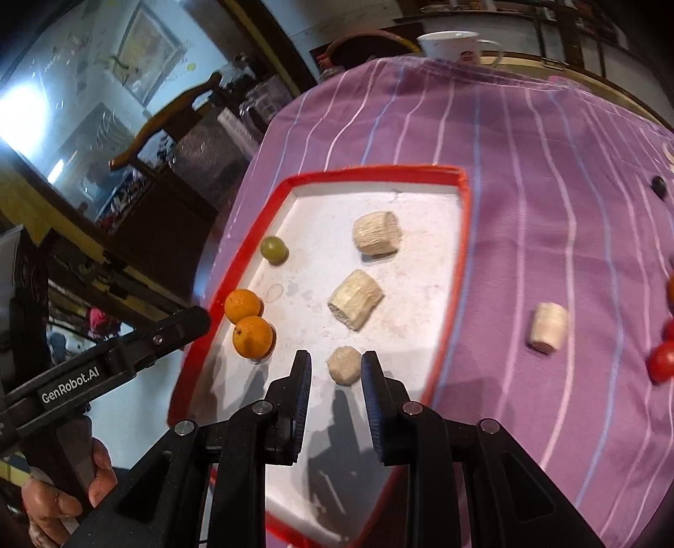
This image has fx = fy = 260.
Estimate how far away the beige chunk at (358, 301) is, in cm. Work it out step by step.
Physical size: about 2.8 cm
Endpoints: (338, 286), (371, 311)
Size in pixels = sqrt((371 - 338)^2 + (311 - 286)^2) = 41 px
Distance = focal length * physical size / size in pixels = 260 * 2.8 / 41 = 17.8 cm
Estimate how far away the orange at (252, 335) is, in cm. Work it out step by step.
Physical size: about 3.4 cm
Endpoints: (248, 358), (257, 316)
Size in pixels = sqrt((257 - 248)^2 + (358 - 316)^2) = 43 px
Distance = focal length * physical size / size in pixels = 260 * 3.4 / 43 = 20.6 cm
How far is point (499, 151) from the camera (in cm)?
20.0
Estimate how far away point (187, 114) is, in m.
0.50
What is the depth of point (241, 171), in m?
0.66
